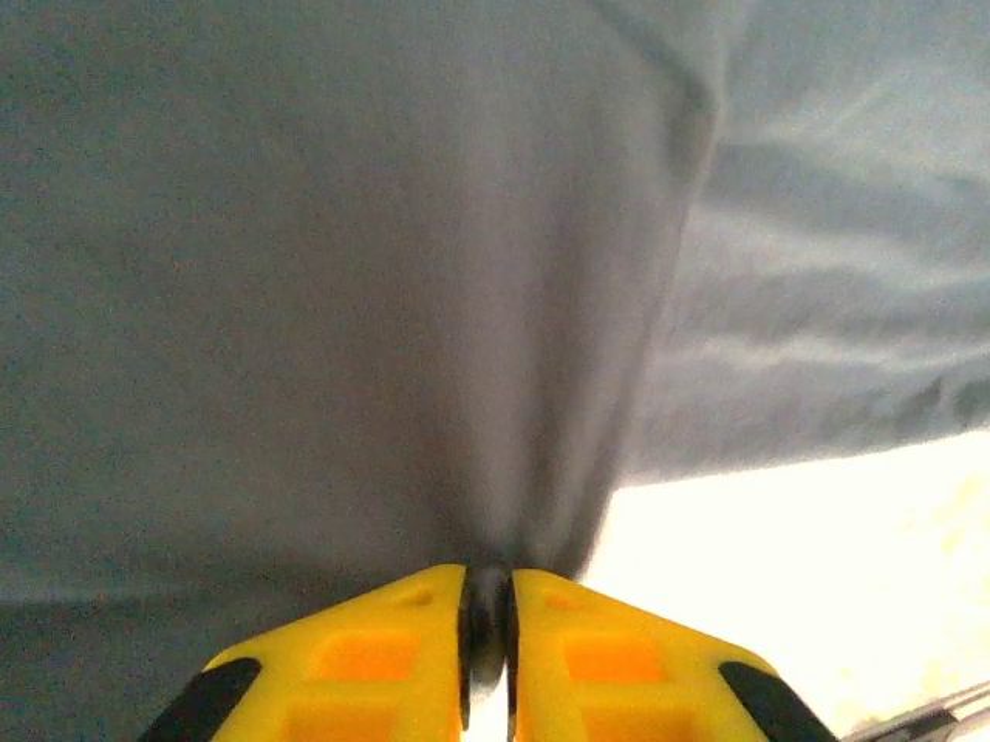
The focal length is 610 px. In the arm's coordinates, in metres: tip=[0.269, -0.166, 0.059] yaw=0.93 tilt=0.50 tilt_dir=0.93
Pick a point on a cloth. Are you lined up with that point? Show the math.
Cloth: pixel (311, 279)
Going straight down, the gripper lands at: (397, 468)
Error right in the image ~ -0.012 m
Error up in the image ~ 0.041 m
Image right, in the arm's axes = (cos(yaw), sin(yaw)) = (cos(0.93), sin(0.93)) = (0.598, 0.802)
Image up, in the arm's axes = (-sin(yaw), cos(yaw)) = (-0.802, 0.598)
Move = error right * image right + error up * image up = -0.012 * (0.598, 0.802) + 0.041 * (-0.802, 0.598) = (-0.040, 0.015) m
Goal = tip + move = (0.269, -0.166) + (-0.040, 0.015) = (0.229, -0.151) m
Length of the move = sqrt((-0.040)**2 + 0.015**2) = 0.043 m
Lined up (within 0.02 m)? 0.043 >= 0.02, so no
